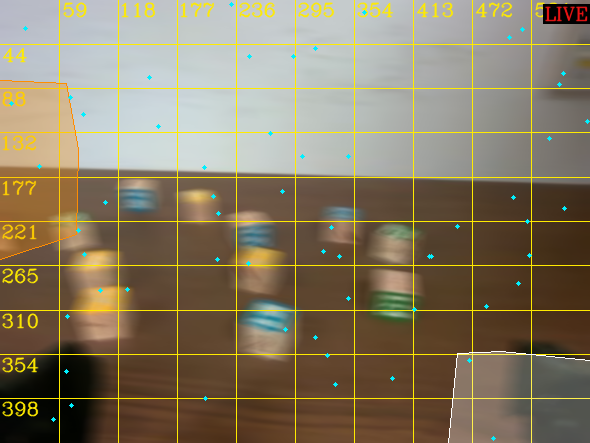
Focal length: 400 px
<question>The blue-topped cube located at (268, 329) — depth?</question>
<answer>29.8 cm.</answer>
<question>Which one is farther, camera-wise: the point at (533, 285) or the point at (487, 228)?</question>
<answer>The point at (487, 228).</answer>
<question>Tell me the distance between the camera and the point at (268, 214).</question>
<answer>51.9 cm.</answer>
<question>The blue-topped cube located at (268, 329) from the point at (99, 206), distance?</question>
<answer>34.4 cm.</answer>
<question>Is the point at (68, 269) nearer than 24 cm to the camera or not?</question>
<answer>No.</answer>
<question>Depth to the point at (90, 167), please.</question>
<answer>63.9 cm.</answer>
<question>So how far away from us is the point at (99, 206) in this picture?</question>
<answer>52.3 cm.</answer>
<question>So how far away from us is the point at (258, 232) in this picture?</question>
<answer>43.8 cm.</answer>
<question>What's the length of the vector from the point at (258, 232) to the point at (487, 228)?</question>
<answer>28.9 cm.</answer>
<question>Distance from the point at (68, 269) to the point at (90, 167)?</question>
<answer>28.8 cm.</answer>
